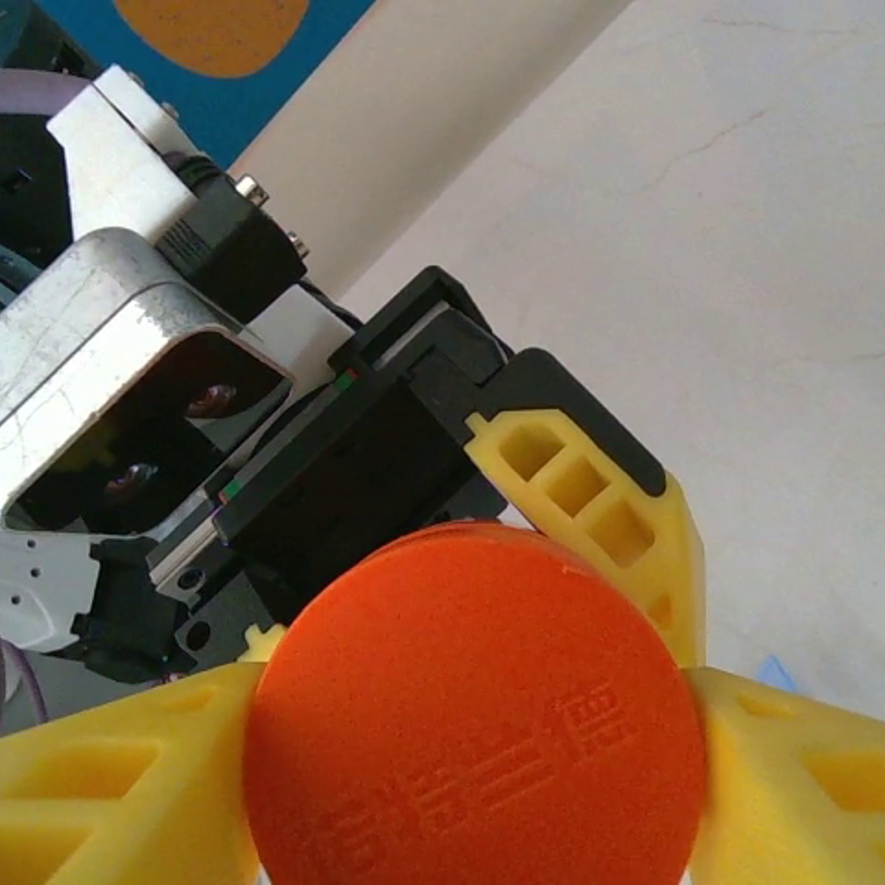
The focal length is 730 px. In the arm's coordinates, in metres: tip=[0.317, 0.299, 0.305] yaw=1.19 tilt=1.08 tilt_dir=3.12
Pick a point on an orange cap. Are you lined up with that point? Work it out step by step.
Orange cap: pixel (472, 714)
Going straight down, the gripper lands at: (477, 701)
Error right in the picture ≈ 0.010 m
Error up in the picture ≈ -0.004 m
Picture right, in the arm's axes = (cos(yaw), sin(yaw)) = (cos(1.19), sin(1.19)) = (0.372, 0.928)
Picture up, in the arm's axes = (-sin(yaw), cos(yaw)) = (-0.928, 0.372)
Move = error right × picture right + error up × picture up = 0.010 × (0.372, 0.928) + (-0.004) × (-0.928, 0.372) = (0.007, 0.008) m
Target = tip + move = (0.317, 0.299) + (0.007, 0.008) = (0.324, 0.307) m
Distance to move = √(0.007² + 0.008²) = 0.011 m
Lined up (within 0.02 m)? 0.011 < 0.02, so yes
